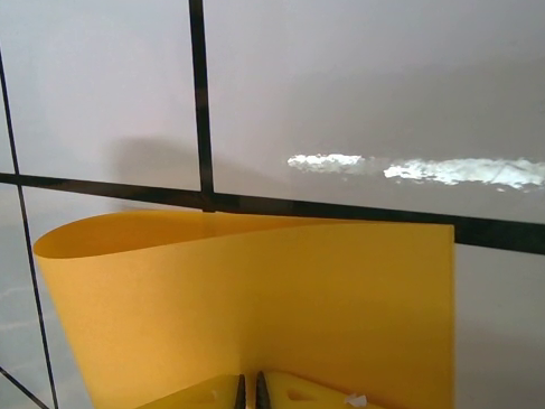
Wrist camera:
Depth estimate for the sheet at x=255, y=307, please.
8.1 cm.

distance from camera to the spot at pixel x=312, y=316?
7.6 cm.

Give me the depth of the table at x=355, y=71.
6.9 cm.

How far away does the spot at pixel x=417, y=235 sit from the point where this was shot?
6.6 cm.

